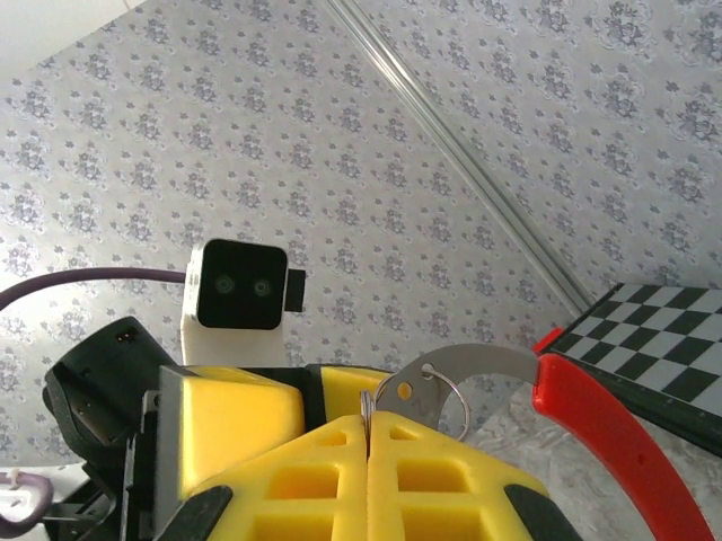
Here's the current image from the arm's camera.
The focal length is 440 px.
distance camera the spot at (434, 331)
approximately 0.792 m

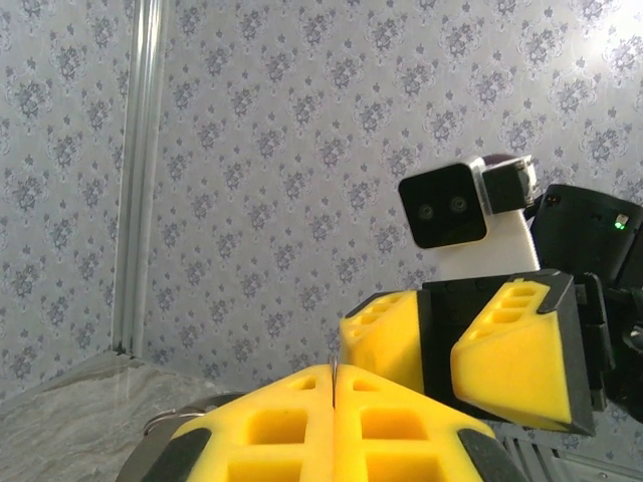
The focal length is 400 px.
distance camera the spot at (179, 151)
approximately 0.735 m

